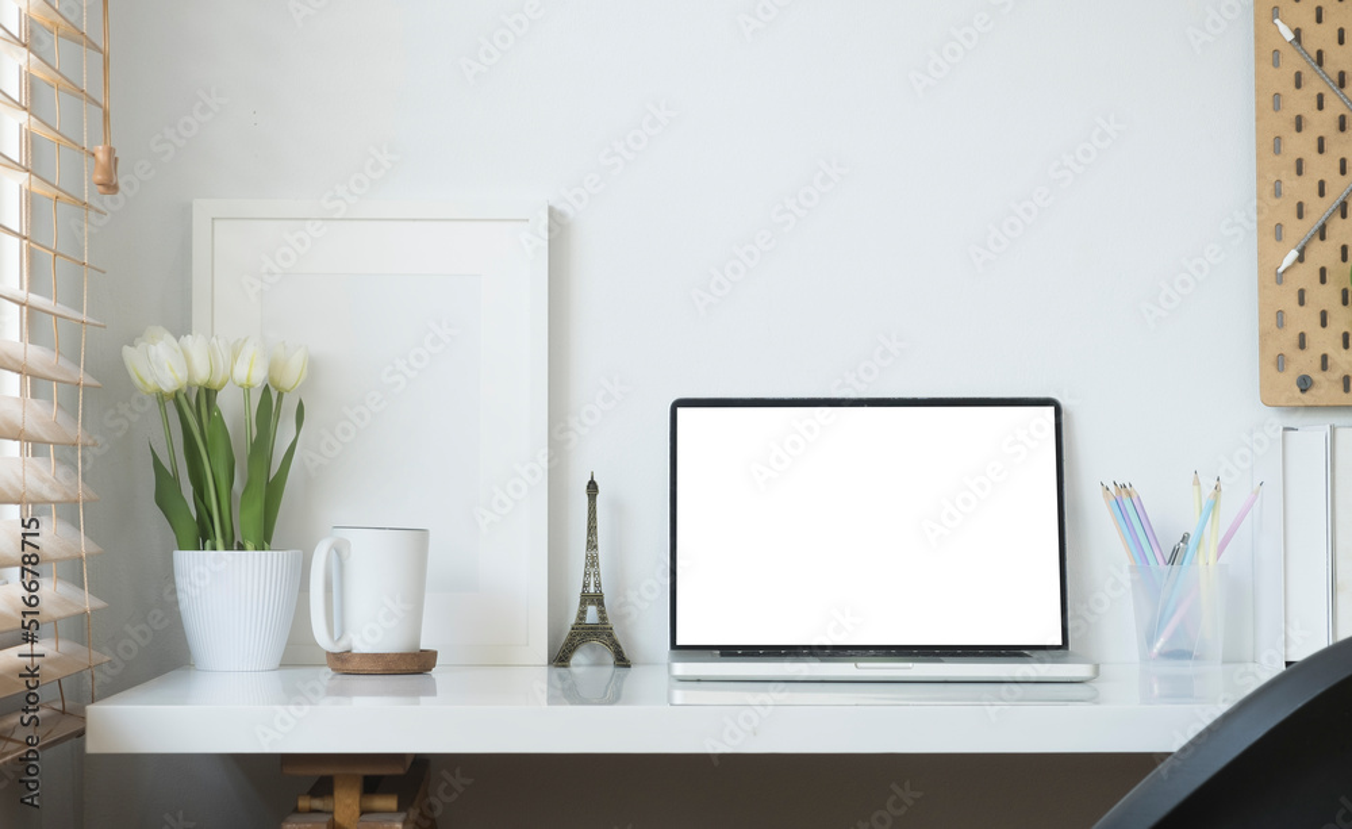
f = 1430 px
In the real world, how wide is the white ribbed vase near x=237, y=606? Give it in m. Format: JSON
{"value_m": 0.10}
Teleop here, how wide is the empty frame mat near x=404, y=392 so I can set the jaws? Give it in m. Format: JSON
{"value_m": 0.27}
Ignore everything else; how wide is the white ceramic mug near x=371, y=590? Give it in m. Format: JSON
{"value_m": 0.11}
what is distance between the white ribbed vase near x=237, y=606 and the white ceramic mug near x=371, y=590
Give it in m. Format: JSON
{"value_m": 0.12}
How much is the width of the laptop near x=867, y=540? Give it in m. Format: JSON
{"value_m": 0.36}
